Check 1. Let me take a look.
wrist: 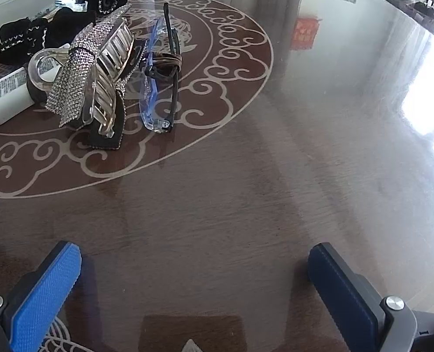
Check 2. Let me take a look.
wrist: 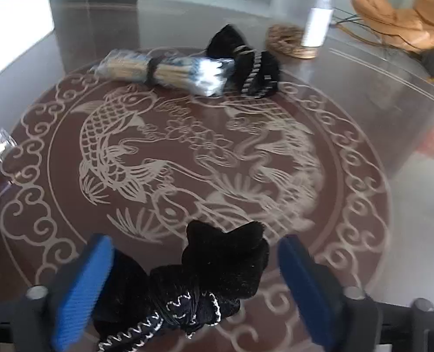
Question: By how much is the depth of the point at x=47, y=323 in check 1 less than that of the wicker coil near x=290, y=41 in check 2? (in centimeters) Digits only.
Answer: 25.9

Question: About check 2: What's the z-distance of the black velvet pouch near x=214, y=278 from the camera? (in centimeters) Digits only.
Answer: 10.3

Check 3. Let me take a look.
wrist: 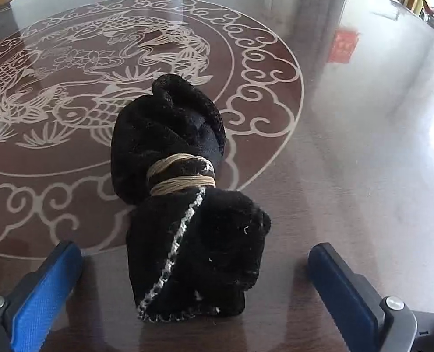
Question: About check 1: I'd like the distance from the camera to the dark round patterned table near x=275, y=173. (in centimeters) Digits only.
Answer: 13.5

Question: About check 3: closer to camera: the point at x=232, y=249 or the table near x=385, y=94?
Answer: point at x=232, y=249

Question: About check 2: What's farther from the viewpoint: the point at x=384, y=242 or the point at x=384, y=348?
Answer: point at x=384, y=242

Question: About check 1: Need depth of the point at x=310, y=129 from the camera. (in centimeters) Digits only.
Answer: 15.7

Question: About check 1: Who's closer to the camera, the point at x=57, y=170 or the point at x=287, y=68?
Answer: point at x=57, y=170

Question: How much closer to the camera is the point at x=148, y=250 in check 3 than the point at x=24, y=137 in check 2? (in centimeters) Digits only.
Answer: 10.9

